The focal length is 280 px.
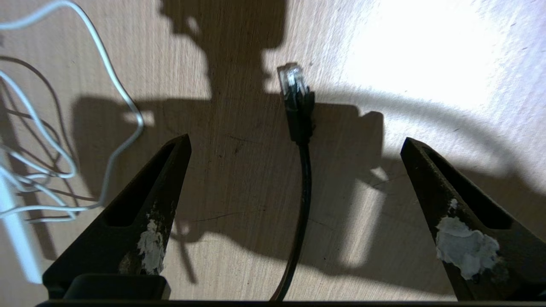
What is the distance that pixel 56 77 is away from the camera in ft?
0.615

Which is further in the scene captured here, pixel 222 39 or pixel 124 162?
pixel 124 162

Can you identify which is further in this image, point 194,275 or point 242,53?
point 194,275

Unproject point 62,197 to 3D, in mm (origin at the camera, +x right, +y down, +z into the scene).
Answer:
(-175, 34, 227)

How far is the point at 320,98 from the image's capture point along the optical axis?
0.161m

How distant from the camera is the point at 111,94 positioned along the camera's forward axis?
0.607ft

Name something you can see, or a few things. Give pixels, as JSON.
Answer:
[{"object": "ethernet cable", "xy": [300, 140]}]

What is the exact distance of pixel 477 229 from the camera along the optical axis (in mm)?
77

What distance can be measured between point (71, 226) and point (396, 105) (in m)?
0.272

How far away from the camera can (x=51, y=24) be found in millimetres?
174

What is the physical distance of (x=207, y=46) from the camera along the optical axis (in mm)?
160

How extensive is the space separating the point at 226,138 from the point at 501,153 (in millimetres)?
163

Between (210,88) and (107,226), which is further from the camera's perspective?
(210,88)

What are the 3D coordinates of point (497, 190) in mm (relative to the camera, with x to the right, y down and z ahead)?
(133, 20, 164)

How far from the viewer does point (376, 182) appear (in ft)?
0.588

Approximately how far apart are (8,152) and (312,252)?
254mm

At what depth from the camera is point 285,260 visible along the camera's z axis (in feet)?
0.740

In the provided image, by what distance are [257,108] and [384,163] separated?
0.086 m
